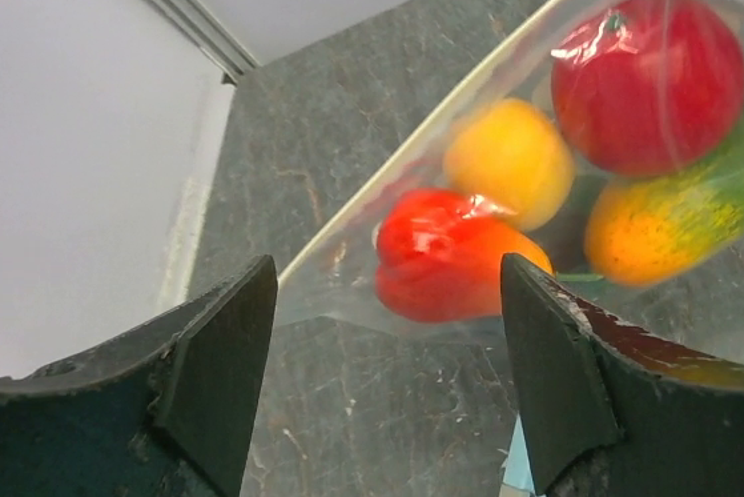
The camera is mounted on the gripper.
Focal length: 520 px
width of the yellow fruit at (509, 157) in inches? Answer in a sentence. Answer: To fit around the yellow fruit at (509, 157), the fingers should spread 2.4 in.
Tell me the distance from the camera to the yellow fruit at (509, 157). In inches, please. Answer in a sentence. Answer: The scene depth at the yellow fruit at (509, 157) is 9.3 in.
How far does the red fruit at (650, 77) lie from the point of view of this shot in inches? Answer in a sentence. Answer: From the lens, the red fruit at (650, 77) is about 8.1 in away.
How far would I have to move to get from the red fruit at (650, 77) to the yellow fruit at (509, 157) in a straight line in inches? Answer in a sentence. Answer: In the real scene, the red fruit at (650, 77) and the yellow fruit at (509, 157) are separated by 2.6 in, point to point.
